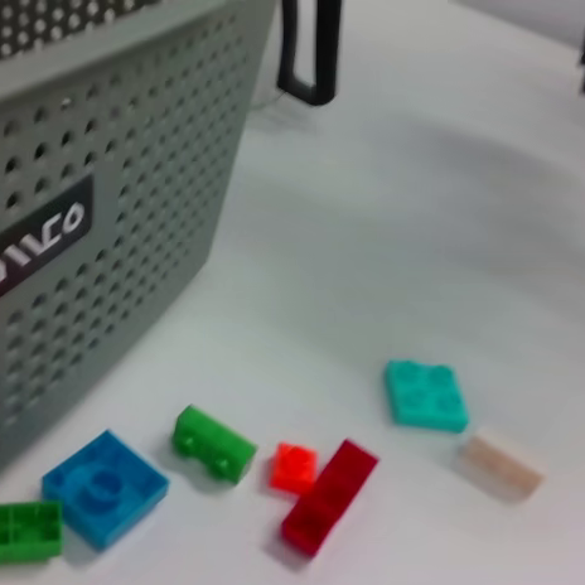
Would you say the blue block at (107, 488) is wider than 1.5 cm? Write 1 for yes and 0 for no.
Answer:
1
The grey perforated storage bin at (34, 196) to the black handle at (317, 93), how far? Reply in plain English.
Answer:
Measured point to point, the grey perforated storage bin at (34, 196) and the black handle at (317, 93) are 33.5 cm apart.
The black handle at (317, 93) or the grey perforated storage bin at (34, 196): which one is farther away from the camera? Reply in plain English.
Answer:
Of the two, the black handle at (317, 93) and the grey perforated storage bin at (34, 196), the farther is the black handle.
Let me know the depth of the blue block at (107, 488). Reply in plain English.
Answer:
The range from the camera to the blue block at (107, 488) is 27.3 cm.
